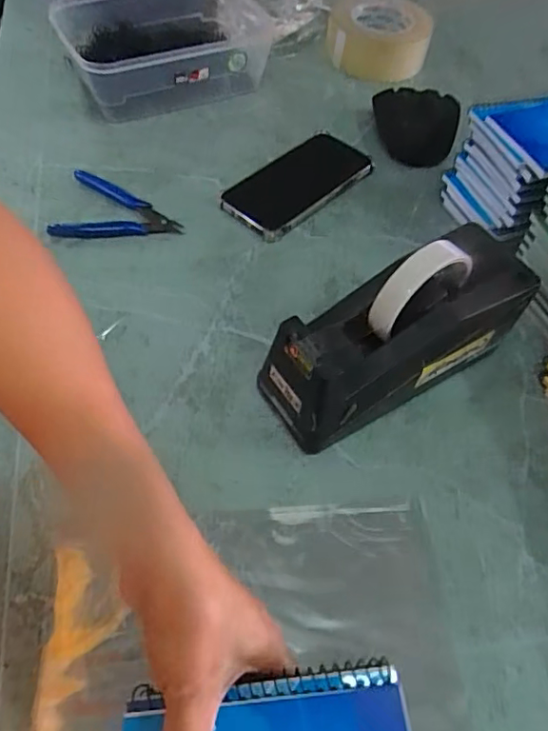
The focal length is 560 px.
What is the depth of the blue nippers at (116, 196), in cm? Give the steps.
Opposite edges: (74, 177), (182, 232)
True size across the view: about 11.9 cm
Size in pixels = sqrt((182 - 74)^2 + (232 - 177)^2) = 121 px
Distance = focal length * true size / size in pixels = 560 * 11.9 / 121 = 55.1 cm
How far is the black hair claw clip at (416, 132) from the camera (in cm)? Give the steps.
Opposite edges: (374, 118), (460, 118)
True size across the view: about 10.0 cm
Size in pixels = 460 - 374 = 86 px
Distance = focal length * true size / size in pixels = 560 * 10.0 / 86 = 65.1 cm
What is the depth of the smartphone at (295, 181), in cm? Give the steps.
Opposite edges: (240, 221), (352, 147)
True size across the view: about 14.2 cm
Size in pixels = sqrt((352 - 240)^2 + (221 - 147)^2) = 134 px
Distance = focal length * true size / size in pixels = 560 * 14.2 / 134 = 59.3 cm
